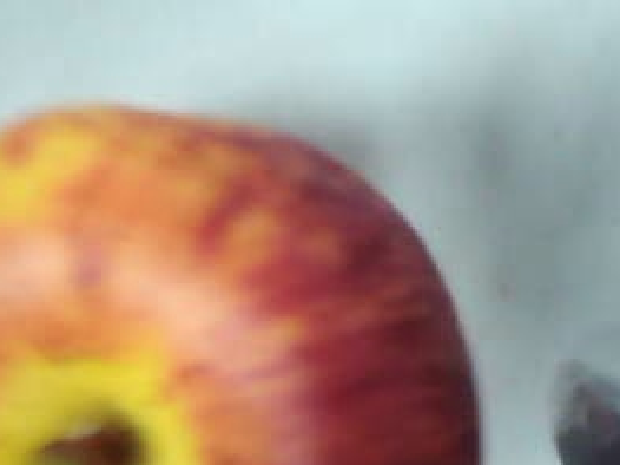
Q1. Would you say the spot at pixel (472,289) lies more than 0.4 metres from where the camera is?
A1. nope

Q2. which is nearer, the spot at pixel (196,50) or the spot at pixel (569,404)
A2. the spot at pixel (569,404)

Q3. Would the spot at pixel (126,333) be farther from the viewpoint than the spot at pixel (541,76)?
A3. nope

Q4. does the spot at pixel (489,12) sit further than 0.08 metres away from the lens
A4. yep

